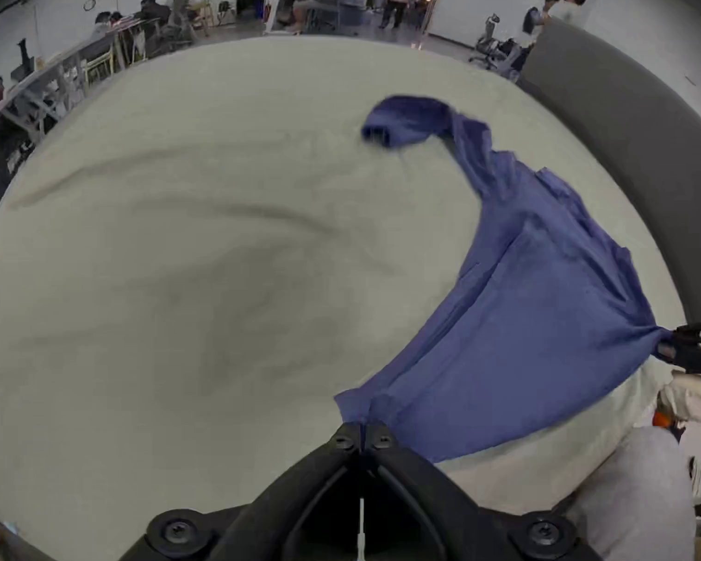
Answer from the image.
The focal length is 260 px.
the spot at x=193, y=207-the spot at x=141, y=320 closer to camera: The spot at x=141, y=320.
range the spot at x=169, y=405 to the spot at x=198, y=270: 11.7 cm.
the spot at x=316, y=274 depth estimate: 22.7 cm.
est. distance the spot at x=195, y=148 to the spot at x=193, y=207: 12.6 cm.
